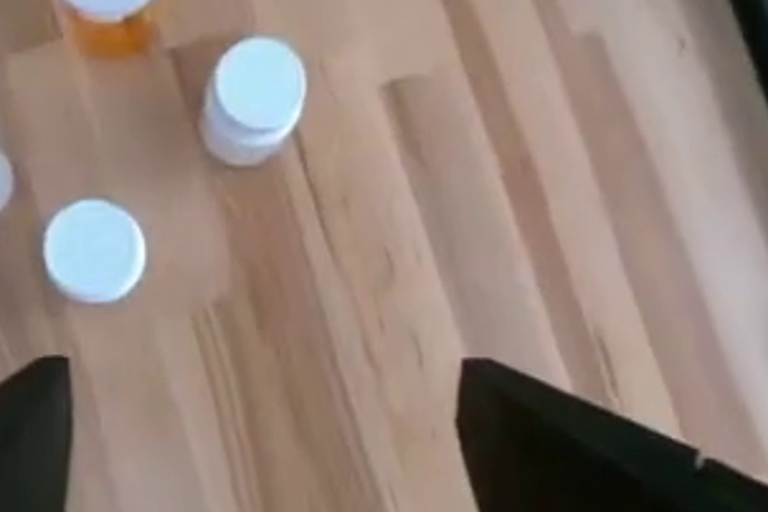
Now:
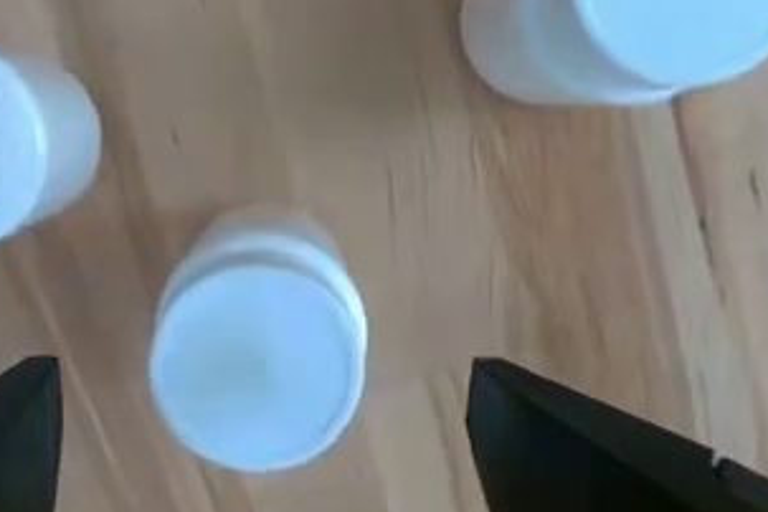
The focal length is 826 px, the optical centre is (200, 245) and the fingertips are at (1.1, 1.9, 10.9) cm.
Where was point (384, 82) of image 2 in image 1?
[162, 156]
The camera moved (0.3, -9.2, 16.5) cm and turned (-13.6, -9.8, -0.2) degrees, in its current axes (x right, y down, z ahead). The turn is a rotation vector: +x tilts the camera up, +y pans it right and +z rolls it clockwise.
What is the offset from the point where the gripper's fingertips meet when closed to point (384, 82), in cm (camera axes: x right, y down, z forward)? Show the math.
Match in image 1: (162, 156)
Lens distortion: small
Without the rotation = (162, 156) rotated by (13.6, 9.8, 0.2) degrees = (307, -53)
Disparity in y = -53 - 82 = -135 px
Pixels from centre = -53 - 245 = -298 px
Depth = (focal length · move down - pixels from centre · move ahead) / disparity = (826 · (-9.2) - (-298) · 16.5) / (-135) = (-7599.2 - (-4917)) / (-135) = -2682.2 / (-135) = 19.9 cm
Right of the camera = (x - centre x) · depth / focal length = (384 - 200) · 19.9 / 826 = 4.4 cm
Down from the camera = (y - centre y) · depth / focal length = (82 - 245) · 19.9 / 826 = -3.9 cm
Offset = (right, down, depth) - fingertips = (4.4, -3.9, 19.9) - (1.1, 1.9, 10.9) = (3.3, -5.8, 9.0) cm
Would closing now pinch that exact spot? no
